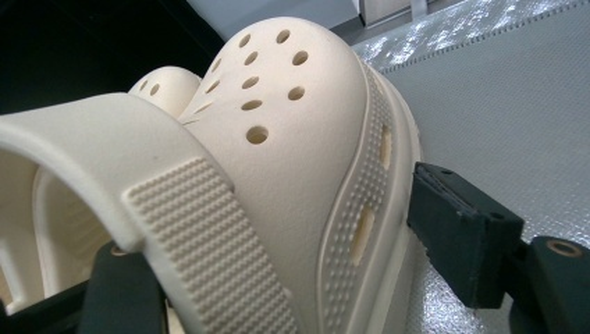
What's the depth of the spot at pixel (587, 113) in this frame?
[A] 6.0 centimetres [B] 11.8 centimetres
[B]
